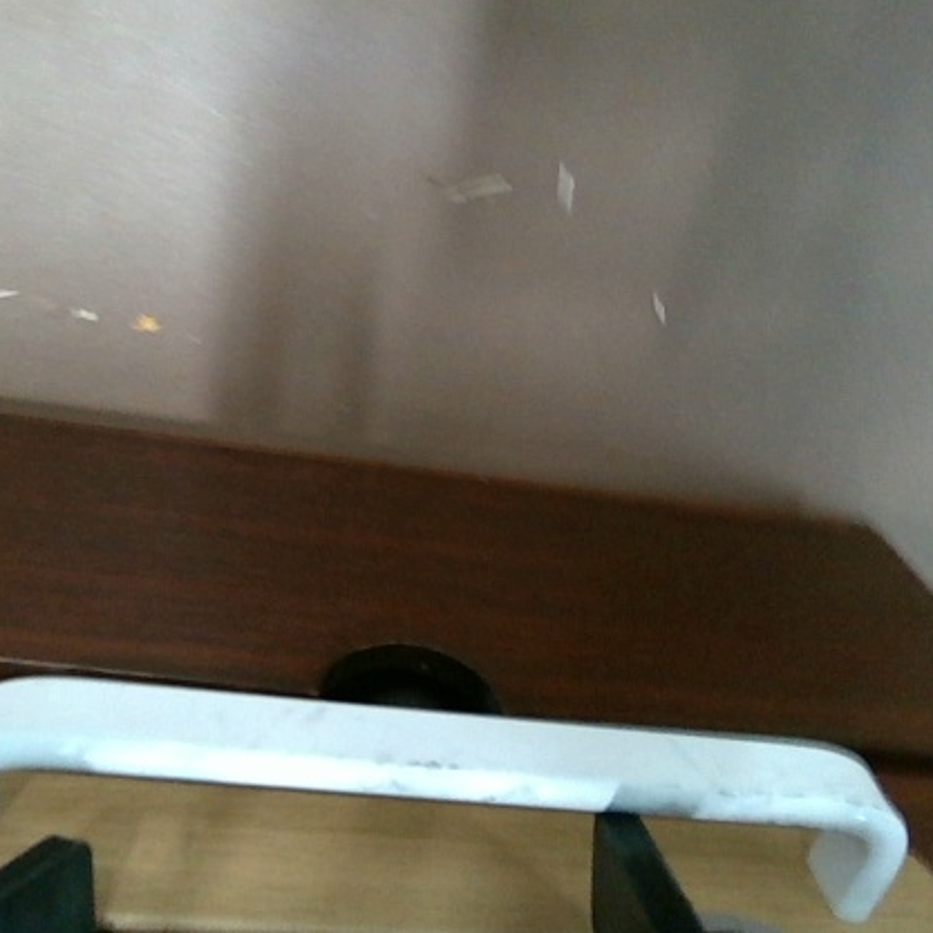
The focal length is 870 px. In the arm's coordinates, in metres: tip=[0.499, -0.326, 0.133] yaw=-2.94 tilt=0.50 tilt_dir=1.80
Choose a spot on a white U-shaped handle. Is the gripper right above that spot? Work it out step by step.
White U-shaped handle: at (410, 761)
Spot straight below the gripper: (339, 827)
Offset right in the image ≈ 0.013 m
Offset up in the image ≈ 0.036 m
Image right, in the arm's axes = (cos(yaw), sin(yaw)) = (cos(-2.94), sin(-2.94)) = (-0.980, -0.200)
Image up, in the arm's axes = (-sin(yaw), cos(yaw)) = (0.200, -0.980)
Move = offset right × image right + offset up × image up = 0.013 × (-0.980, -0.200) + 0.036 × (0.200, -0.980) = (-0.006, -0.038) m
Target = tip + move = (0.499, -0.326) + (-0.006, -0.038) = (0.493, -0.364) m
Length of the move = √((-0.006)² + (-0.038)²) = 0.038 m
Lined up (within 0.02 m)? 0.038 ≥ 0.02, so no
